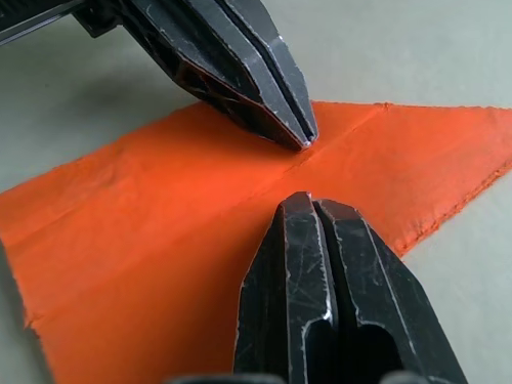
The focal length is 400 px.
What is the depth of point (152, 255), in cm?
9.9
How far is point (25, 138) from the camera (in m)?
0.13
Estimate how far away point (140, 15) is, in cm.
10.3
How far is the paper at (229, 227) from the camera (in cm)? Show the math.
True size ≈ 13.8 cm
Endpoints: (29, 322), (485, 108)
Size in the image = √((485 − 29)² + (322 − 108)²) = 504 px
Distance = focal length × true size ÷ size in the image = 400 × 13.8 ÷ 504 = 11.0 cm
